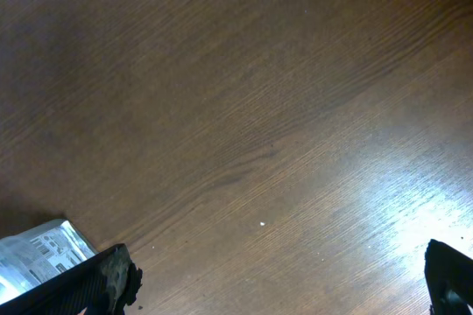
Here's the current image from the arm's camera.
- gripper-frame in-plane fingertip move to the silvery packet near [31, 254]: 21 cm to the left / 12 cm down
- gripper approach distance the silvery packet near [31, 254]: 12 cm
